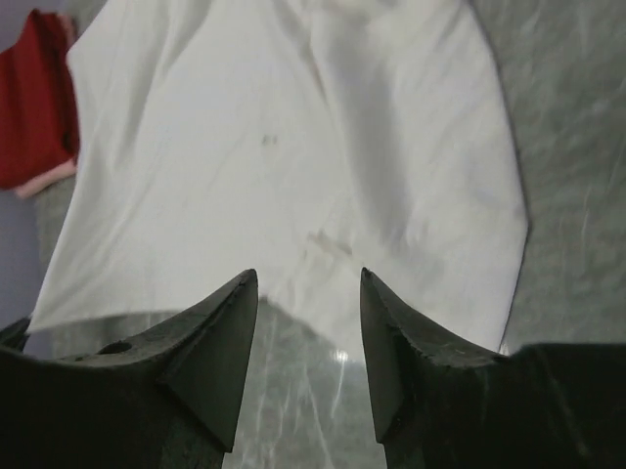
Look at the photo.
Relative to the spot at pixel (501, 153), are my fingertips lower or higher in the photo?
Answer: Lower
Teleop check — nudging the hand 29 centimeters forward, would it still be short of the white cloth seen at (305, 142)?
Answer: No
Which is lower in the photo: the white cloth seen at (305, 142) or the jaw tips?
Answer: The jaw tips
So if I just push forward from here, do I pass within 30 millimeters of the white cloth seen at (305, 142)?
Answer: No
